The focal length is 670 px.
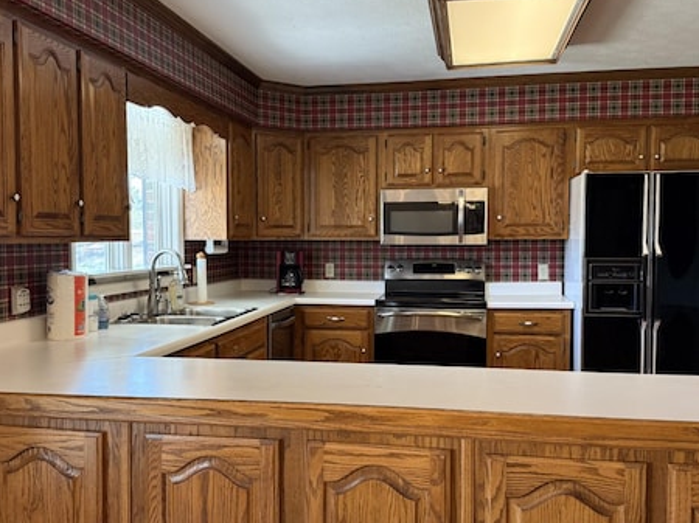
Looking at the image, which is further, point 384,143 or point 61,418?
point 384,143

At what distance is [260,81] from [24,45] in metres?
2.40

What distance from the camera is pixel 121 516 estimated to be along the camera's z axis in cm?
164

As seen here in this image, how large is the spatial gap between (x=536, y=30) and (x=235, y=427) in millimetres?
2316

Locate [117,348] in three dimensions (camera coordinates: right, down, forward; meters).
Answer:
(-0.84, 0.31, 2.40)

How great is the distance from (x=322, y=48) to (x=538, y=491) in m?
2.81

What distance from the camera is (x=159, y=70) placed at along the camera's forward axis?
9.87 feet

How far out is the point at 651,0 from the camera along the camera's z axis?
2.90 meters

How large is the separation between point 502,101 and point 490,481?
3.35 metres

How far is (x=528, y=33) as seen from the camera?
306 centimetres

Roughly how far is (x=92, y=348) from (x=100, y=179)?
648 millimetres

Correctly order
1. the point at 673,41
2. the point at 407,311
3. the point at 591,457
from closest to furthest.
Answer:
the point at 591,457, the point at 673,41, the point at 407,311

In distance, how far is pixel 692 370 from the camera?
3775 millimetres

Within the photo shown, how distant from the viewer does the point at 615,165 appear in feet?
13.9

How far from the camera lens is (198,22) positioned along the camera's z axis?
320 centimetres

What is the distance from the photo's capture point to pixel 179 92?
10.8 feet

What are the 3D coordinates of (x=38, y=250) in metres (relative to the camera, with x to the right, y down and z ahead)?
(-1.24, -0.04, 2.64)

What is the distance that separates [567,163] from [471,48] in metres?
1.36

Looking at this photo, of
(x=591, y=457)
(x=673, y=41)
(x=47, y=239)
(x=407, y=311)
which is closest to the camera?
(x=591, y=457)

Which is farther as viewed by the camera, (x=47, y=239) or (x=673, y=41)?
(x=673, y=41)

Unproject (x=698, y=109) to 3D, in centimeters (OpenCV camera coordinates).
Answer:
(213, -93, 412)

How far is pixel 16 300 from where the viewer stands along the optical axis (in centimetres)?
247

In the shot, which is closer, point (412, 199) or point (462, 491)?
point (462, 491)
